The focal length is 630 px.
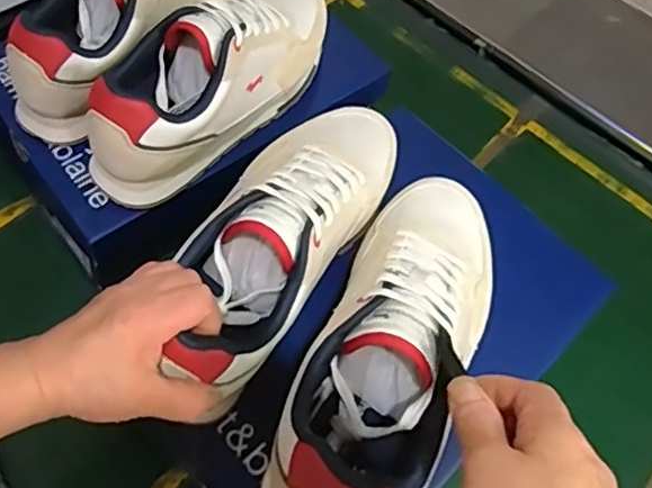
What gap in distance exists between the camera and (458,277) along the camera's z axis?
17.88 inches

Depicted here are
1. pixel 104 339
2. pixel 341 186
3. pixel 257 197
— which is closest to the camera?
pixel 104 339

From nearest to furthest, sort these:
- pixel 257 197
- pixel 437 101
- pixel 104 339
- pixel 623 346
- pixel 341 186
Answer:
pixel 104 339 → pixel 257 197 → pixel 341 186 → pixel 623 346 → pixel 437 101

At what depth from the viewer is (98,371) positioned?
0.329m

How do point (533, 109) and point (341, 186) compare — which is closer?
point (341, 186)

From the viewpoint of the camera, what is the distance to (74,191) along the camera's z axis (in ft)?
1.647

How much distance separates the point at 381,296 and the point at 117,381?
161 mm

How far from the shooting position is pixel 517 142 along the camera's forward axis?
2.610 feet

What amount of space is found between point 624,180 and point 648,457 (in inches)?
12.33

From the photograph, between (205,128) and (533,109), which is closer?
(205,128)

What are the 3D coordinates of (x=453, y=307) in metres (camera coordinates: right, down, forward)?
(0.075, 0.037, 0.417)

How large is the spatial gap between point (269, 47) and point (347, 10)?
1.209 feet

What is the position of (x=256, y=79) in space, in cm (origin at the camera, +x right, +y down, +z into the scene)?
(-5.8, -13.5, 50.4)

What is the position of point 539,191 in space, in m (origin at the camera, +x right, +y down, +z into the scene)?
(0.235, -0.063, 0.768)

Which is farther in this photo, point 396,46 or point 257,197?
point 396,46

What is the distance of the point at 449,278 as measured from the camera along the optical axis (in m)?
0.447

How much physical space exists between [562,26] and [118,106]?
67.8cm

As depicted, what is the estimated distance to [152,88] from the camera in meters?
0.483

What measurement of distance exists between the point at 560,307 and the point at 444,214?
0.438ft

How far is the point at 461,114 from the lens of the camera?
2.600 feet

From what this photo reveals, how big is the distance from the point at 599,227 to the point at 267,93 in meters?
0.427

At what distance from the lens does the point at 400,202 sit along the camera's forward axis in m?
0.501

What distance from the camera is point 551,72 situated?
0.870m
